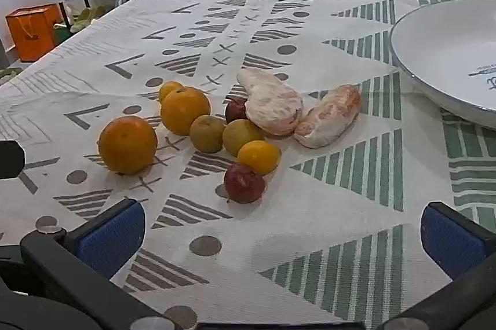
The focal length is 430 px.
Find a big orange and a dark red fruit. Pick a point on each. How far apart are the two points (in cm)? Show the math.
Big orange: at (128, 145), depth: about 28.6 cm
Dark red fruit: at (244, 183), depth: about 25.4 cm
Difference in the image plane: about 8.6 cm
Depth difference = 28.6 - 25.4 = 3.2 cm
Total distance = sqrt(difference in the image plane^2 + depth difference^2) = sqrt(8.6^2 + 3.2^2) = 9.2 cm
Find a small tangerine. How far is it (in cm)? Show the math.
Location: (258, 157)
Edges: (240, 147), (277, 165)
Size in the image = sqrt((277 - 240)^2 + (165 - 147)^2) = 41 px
Physical size: about 2.7 cm
Depth = focal length * physical size / size in the image = 430 * 2.7 / 41 = 28.3 cm
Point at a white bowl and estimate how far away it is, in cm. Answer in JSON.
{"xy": [437, 25], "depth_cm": 38.0}
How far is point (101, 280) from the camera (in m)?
0.07
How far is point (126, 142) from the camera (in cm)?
28.6
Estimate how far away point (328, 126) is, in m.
0.29
